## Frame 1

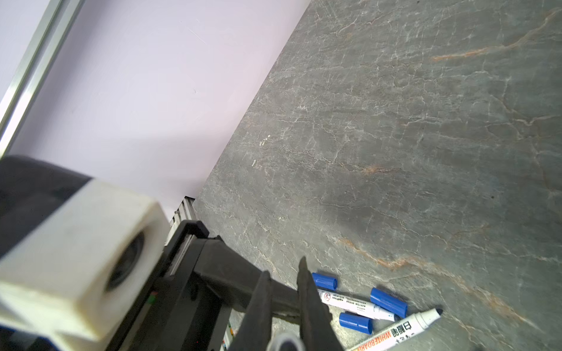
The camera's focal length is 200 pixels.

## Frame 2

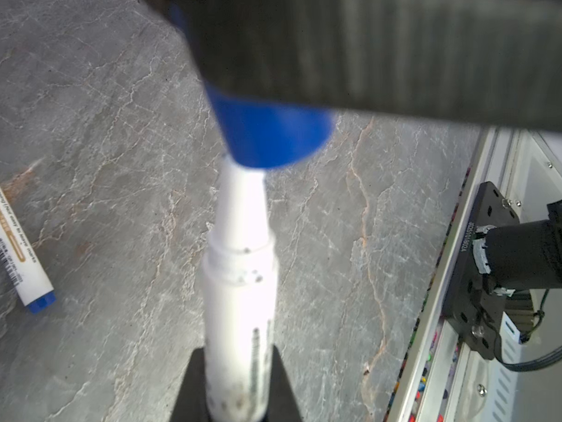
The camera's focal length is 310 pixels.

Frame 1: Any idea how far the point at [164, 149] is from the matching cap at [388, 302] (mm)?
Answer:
591 mm
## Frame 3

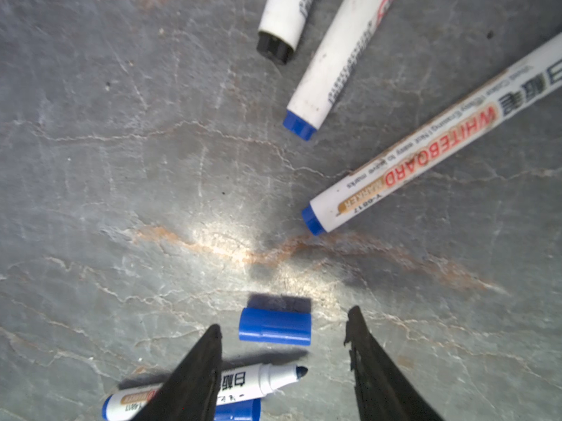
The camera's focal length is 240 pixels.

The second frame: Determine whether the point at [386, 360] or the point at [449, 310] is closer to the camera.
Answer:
The point at [386, 360]
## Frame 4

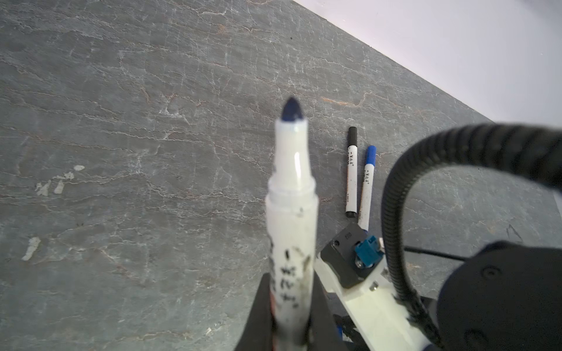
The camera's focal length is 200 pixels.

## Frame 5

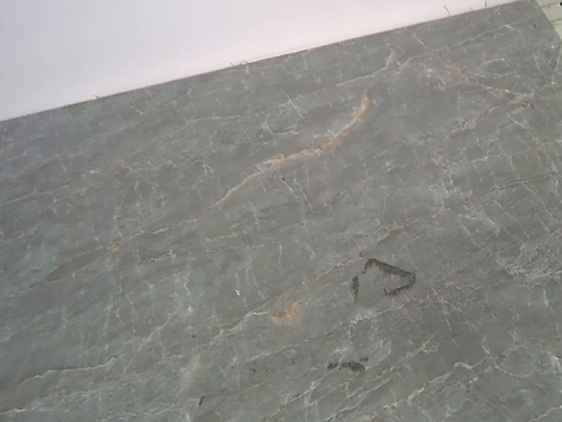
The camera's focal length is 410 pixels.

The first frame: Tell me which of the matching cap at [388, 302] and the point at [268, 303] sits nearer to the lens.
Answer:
The point at [268, 303]
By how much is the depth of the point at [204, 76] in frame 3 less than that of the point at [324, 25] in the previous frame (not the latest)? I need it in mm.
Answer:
302 mm
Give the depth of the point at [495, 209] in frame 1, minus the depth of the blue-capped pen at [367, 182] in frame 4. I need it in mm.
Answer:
-108 mm
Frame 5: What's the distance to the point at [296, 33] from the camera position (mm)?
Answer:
491 mm
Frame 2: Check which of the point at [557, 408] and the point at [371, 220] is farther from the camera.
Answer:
The point at [557, 408]
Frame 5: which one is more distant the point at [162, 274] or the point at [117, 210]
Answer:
The point at [117, 210]
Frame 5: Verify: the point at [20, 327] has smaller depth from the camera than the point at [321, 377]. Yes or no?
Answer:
No
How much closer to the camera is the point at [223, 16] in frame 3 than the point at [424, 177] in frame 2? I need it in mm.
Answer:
290 mm
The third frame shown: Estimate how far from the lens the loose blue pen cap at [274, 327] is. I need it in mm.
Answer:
114 mm
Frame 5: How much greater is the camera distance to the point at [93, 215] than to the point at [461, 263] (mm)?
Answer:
162 mm
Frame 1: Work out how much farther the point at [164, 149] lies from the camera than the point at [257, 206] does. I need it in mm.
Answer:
144 mm
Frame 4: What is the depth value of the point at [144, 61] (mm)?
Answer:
245 mm
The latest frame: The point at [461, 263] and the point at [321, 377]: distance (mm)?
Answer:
126 mm
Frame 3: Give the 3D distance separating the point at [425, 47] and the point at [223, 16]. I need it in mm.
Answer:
76 mm
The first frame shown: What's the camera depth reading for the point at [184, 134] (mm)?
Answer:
563 mm
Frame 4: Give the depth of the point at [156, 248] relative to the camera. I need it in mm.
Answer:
191 mm
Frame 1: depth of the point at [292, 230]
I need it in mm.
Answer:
337 mm
